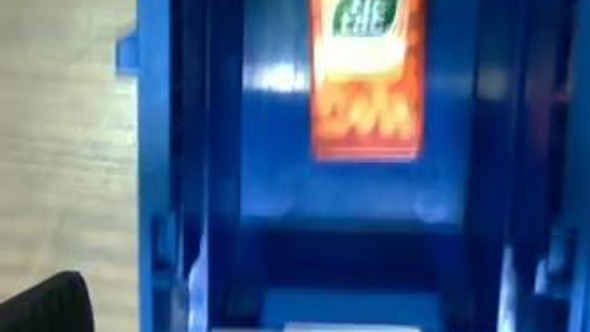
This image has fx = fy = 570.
left-right and up-down from the gripper axis to the orange candy box located at 366,57:
Right: 0.002 meters and up: 0.010 meters.
